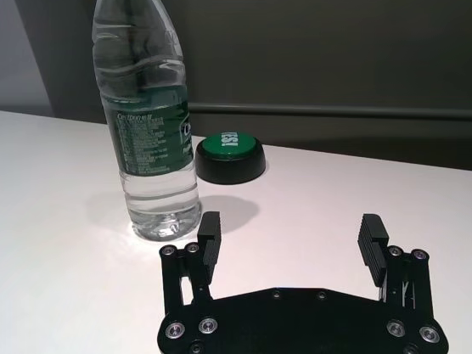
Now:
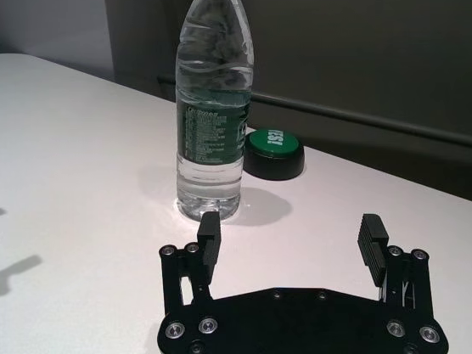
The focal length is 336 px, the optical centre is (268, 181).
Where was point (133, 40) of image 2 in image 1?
[67, 72]
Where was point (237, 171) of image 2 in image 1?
[189, 178]
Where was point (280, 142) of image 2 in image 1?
[235, 142]
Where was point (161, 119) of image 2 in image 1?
[108, 145]
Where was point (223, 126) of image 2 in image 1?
[162, 129]
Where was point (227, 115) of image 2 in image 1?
[163, 116]
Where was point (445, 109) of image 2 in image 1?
[397, 90]
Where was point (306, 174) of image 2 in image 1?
[270, 171]
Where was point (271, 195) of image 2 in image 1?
[235, 199]
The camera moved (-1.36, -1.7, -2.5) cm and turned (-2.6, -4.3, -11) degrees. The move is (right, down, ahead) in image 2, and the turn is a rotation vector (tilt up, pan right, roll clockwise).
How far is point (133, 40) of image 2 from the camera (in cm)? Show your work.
In image 1: (67, 72)
Lens distortion: small
Without the rotation = (67, 72) rotated by (2.6, 4.3, 11) degrees = (121, 26)
Parallax in y = 26 - 40 = -14 px
Pixels from centre = 26 - 181 = -155 px
Depth = (focal length * move down - pixels from centre * move ahead) / parallax = (336 * (-1.7) - (-155) * (-2.5)) / (-14) = (-571.2 - 387.5) / (-14) = -958.7 / (-14) = 68.5 cm
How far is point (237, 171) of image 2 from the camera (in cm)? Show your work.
In image 1: (189, 178)
Lens distortion: small
Without the rotation = (189, 178) rotated by (2.6, 4.3, 11) degrees = (218, 151)
Parallax in y = 151 - 171 = -20 px
Pixels from centre = 151 - 181 = -30 px
Depth = (focal length * move down - pixels from centre * move ahead) / parallax = (336 * (-1.7) - (-30) * (-2.5)) / (-20) = (-571.2 - 75) / (-20) = -646.2 / (-20) = 32.3 cm
